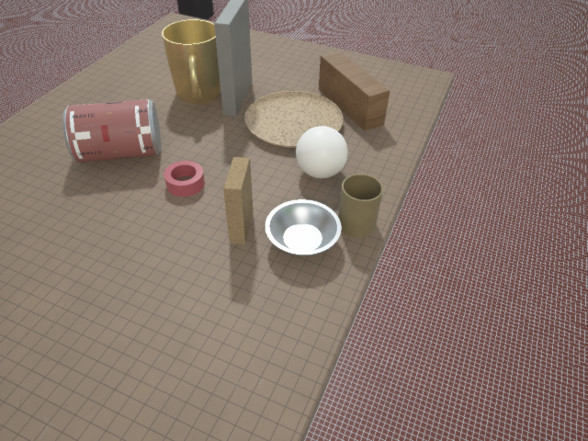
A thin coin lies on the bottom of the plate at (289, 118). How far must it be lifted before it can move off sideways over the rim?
0.9 cm.

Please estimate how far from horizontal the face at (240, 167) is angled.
0°.

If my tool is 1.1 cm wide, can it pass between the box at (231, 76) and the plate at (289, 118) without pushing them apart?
Yes.

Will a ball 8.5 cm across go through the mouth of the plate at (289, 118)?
Yes.

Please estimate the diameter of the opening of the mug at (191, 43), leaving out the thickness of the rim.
8.0 cm.

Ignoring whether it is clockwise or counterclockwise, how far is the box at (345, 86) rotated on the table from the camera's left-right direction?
61°.

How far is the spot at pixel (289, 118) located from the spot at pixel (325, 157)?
16.5 cm.

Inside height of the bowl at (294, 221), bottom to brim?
2.0 cm.

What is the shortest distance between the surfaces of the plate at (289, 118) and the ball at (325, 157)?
1.8 cm.

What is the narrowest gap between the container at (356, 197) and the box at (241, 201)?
10.4 cm.

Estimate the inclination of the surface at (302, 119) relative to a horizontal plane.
0°.

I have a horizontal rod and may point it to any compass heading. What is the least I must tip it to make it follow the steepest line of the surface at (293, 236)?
0°.

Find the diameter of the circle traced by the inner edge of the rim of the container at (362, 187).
4.2 cm.

